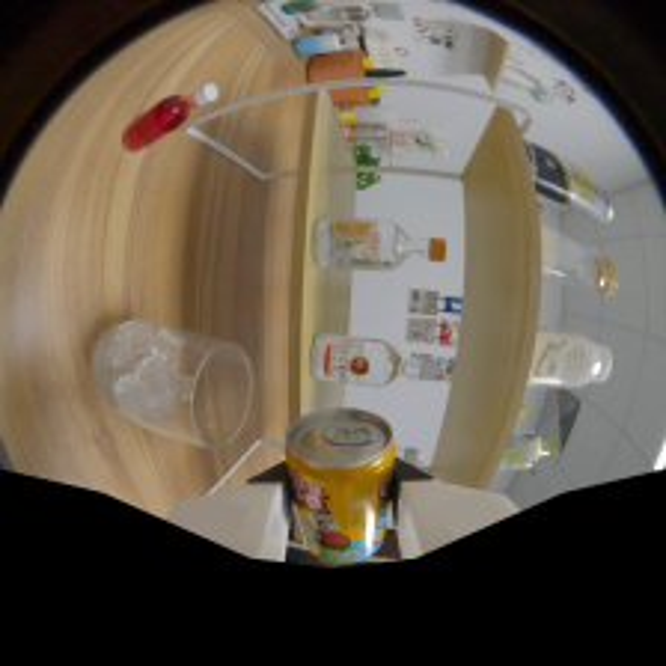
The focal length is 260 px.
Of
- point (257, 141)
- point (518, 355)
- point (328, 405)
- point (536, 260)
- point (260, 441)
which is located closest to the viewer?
point (536, 260)

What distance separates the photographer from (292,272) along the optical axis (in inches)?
6.90

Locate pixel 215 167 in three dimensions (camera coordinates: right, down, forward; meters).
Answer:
(-0.149, -0.212, 0.253)

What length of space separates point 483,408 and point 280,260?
16.88 inches

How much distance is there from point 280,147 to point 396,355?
1.487ft

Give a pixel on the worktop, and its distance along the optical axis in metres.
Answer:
(179, 254), 0.236 metres

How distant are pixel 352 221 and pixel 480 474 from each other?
0.773 feet

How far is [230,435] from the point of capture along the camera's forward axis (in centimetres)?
14.0

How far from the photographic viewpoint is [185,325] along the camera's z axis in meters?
0.260

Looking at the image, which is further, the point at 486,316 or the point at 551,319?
the point at 551,319

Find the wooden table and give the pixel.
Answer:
[105,239]

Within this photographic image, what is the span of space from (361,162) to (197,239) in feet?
4.014

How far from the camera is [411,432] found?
209.8 cm

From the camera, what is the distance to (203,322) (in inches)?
11.57

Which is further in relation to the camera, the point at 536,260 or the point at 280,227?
the point at 280,227

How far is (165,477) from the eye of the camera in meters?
0.219

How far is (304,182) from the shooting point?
161 millimetres

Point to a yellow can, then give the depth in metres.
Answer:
(340, 483), 0.088 metres

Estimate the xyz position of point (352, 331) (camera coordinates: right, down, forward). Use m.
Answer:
(0.152, -0.026, 2.053)

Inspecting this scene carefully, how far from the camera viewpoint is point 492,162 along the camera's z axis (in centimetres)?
17.3
